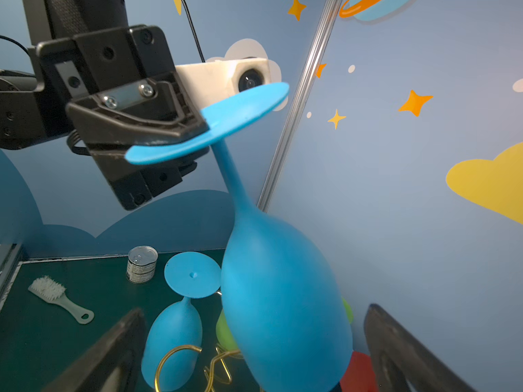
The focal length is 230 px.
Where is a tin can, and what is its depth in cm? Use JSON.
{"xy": [141, 263], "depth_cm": 62.2}
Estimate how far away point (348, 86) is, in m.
0.653
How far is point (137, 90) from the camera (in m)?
0.136
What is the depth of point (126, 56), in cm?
14.0
